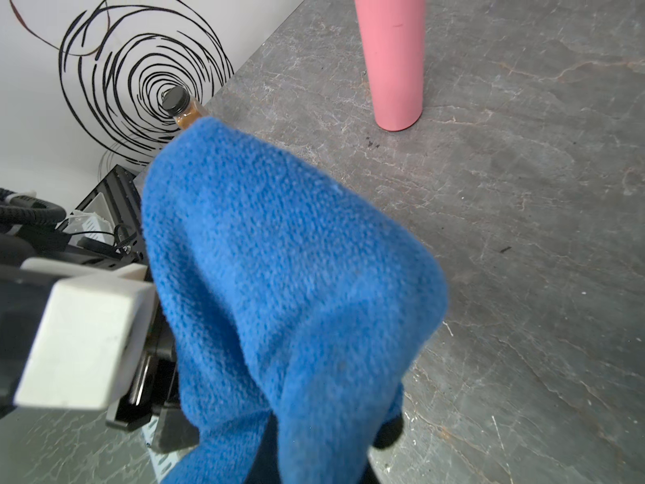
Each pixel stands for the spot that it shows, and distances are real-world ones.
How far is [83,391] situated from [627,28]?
1.843 feet

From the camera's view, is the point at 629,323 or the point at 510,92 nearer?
the point at 629,323

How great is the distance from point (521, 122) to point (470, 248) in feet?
0.523

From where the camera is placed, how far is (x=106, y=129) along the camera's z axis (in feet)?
1.724

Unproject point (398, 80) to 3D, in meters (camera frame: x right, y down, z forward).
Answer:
(0.086, -0.171, 0.313)

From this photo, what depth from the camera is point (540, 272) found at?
0.283 metres

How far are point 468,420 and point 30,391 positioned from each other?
1.035ft

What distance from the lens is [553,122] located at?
32.4 cm

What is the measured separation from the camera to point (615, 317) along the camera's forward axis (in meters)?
0.256

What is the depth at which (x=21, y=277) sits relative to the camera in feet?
0.213

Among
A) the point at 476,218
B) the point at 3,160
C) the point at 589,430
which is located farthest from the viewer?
the point at 3,160

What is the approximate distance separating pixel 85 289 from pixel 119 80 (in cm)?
61.1

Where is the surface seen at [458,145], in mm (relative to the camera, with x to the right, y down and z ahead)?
(171, -113, 351)

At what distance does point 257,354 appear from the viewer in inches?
2.76

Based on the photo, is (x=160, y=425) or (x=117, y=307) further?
(x=160, y=425)

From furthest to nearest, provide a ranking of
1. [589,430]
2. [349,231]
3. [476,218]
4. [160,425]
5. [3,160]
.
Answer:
[3,160] > [476,218] > [589,430] > [160,425] > [349,231]

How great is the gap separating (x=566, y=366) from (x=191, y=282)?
328mm

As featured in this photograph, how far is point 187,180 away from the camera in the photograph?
2.51 inches

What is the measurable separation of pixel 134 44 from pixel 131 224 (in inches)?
12.09

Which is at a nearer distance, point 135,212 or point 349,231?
point 349,231

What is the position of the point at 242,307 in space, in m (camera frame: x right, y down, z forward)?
(-0.021, 0.016, 0.069)

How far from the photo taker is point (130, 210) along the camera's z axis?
513mm

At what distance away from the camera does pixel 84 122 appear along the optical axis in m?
0.496
